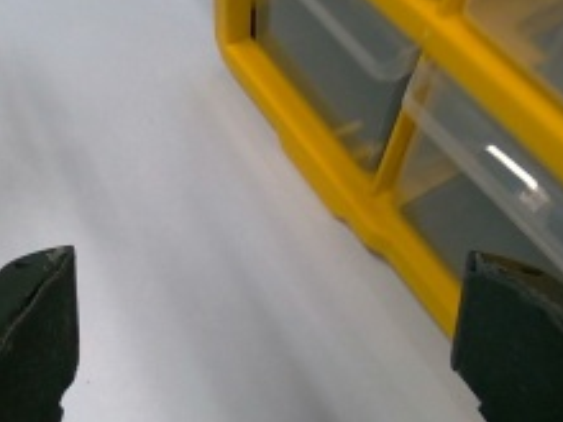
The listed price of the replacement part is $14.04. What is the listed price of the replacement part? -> The price is $14.04.
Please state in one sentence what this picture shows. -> The picture shows part of a yellow-framed unit with transparent drawers on a pale surface, with two dark gripper jaws at the lower edges.
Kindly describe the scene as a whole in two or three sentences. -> A yellow-framed unit with clear compartments extends diagonally across the upper right of the view. A smooth, pale surface with soft shadows occupies much of the remaining area. Two dark gripper jaws are visible at the lower left and lower right.
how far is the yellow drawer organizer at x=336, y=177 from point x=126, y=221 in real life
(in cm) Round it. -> 10 centimetres.
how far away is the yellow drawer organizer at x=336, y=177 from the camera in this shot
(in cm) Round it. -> 26 centimetres.
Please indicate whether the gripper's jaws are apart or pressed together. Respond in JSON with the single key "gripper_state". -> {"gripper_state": "apart"}
